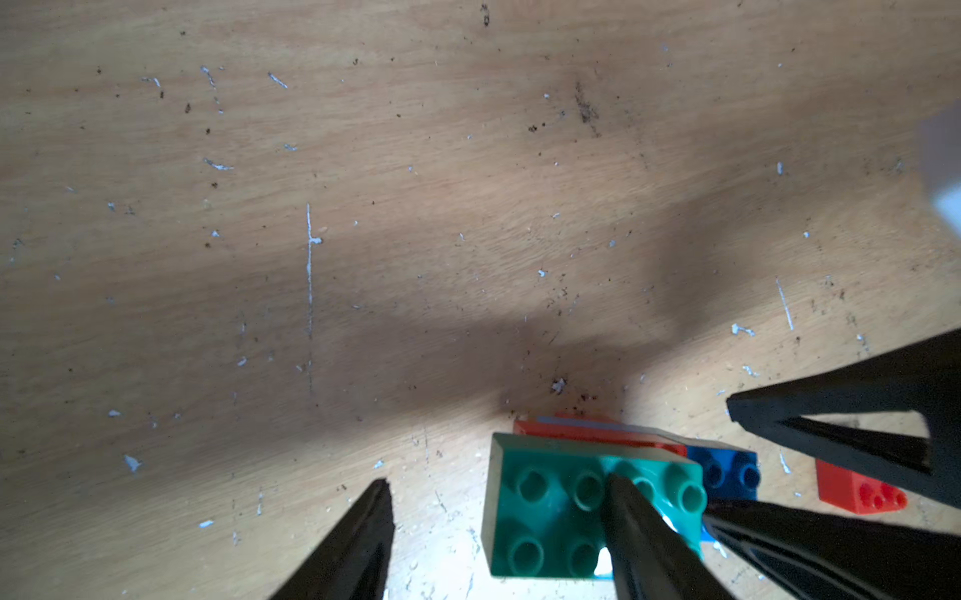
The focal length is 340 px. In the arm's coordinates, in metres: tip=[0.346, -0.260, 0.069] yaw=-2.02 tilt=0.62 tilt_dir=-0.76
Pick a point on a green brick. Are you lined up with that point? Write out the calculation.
Green brick: pixel (542, 532)
Going straight down, the gripper lands at: (492, 494)
Gap right in the picture ≈ 0.010 m
Gap up in the picture ≈ -0.004 m
Picture right, in the arm's axes = (cos(yaw), sin(yaw)) = (cos(-2.02), sin(-2.02)) = (-0.434, -0.901)
Picture up, in the arm's axes = (-sin(yaw), cos(yaw)) = (0.901, -0.434)
Move = gap right · picture right + gap up · picture up = 0.010 · (-0.434, -0.901) + (-0.004) · (0.901, -0.434) = (-0.008, -0.007) m
Target = tip + move = (0.346, -0.260) + (-0.008, -0.007) = (0.338, -0.267) m
Length of the move = √((-0.008)² + (-0.007)²) = 0.011 m
Lined up (within 0.02 m)? 0.011 < 0.02, so yes
